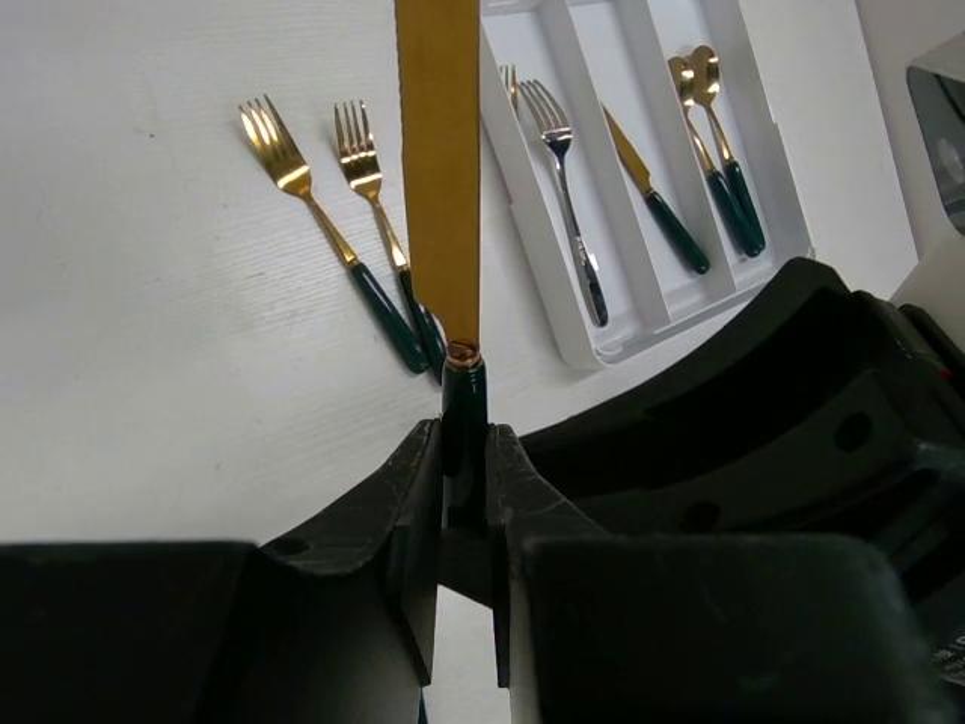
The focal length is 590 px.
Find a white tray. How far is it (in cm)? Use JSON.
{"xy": [594, 52], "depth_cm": 46.7}
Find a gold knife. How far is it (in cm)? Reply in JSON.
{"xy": [438, 30], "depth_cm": 10.3}
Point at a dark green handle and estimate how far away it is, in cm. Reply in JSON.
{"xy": [394, 325], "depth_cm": 38.1}
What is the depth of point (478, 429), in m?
0.139
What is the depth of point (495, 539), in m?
0.079
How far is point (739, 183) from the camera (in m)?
0.523
